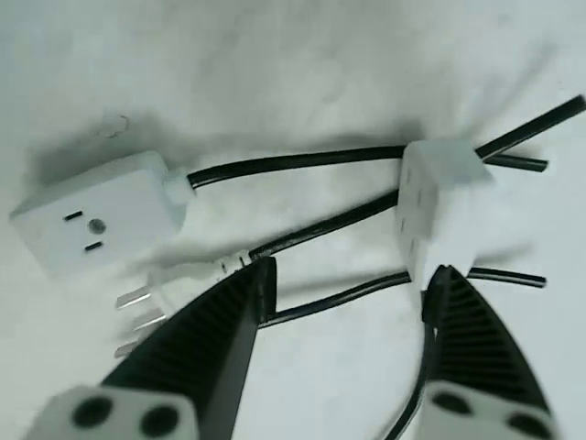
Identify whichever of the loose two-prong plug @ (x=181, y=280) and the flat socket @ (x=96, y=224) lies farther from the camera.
the loose two-prong plug
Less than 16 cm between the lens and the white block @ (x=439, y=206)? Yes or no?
yes
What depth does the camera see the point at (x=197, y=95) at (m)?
0.142 m
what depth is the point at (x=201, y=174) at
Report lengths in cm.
14.4 cm
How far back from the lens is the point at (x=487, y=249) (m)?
0.182 m
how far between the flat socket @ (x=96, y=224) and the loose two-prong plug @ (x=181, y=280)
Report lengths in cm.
4.3 cm
